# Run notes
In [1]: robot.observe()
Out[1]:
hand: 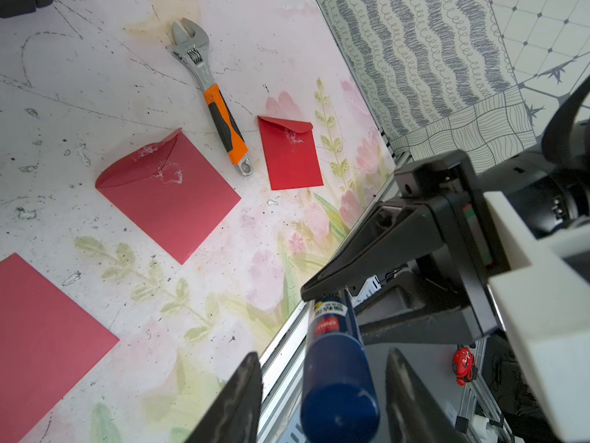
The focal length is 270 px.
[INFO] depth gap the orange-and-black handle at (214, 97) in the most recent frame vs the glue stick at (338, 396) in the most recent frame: 28 centimeters
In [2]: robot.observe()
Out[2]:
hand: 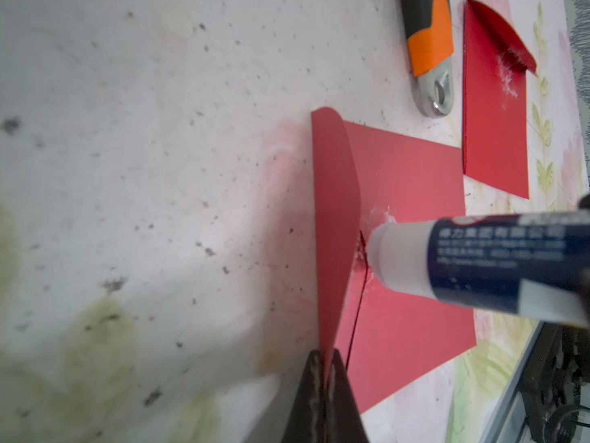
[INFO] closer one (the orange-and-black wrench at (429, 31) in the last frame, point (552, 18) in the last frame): The orange-and-black wrench at (429, 31) in the last frame
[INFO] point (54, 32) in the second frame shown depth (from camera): 7 centimeters
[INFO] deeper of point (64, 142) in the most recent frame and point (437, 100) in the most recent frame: Point (437, 100) in the most recent frame
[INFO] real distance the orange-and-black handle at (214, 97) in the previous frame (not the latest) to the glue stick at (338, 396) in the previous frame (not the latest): 37 centimeters
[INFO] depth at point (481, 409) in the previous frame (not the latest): 67 centimeters
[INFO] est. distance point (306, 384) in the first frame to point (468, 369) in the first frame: 70 centimeters
